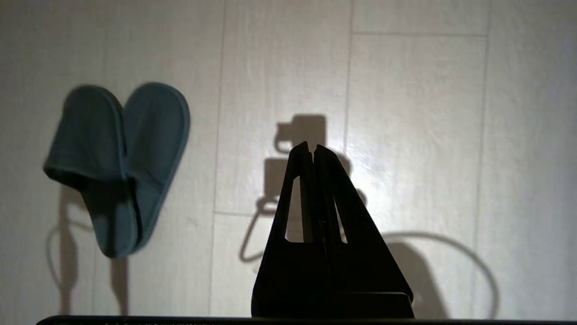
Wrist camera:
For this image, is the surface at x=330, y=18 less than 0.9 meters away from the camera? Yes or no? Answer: Yes.
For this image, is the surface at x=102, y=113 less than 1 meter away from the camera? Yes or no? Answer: Yes.
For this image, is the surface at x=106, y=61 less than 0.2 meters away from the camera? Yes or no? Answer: No.
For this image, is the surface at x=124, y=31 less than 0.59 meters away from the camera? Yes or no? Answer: Yes.
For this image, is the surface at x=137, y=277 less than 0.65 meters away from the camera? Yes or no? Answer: Yes.
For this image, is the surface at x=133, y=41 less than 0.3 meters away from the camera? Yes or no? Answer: No.
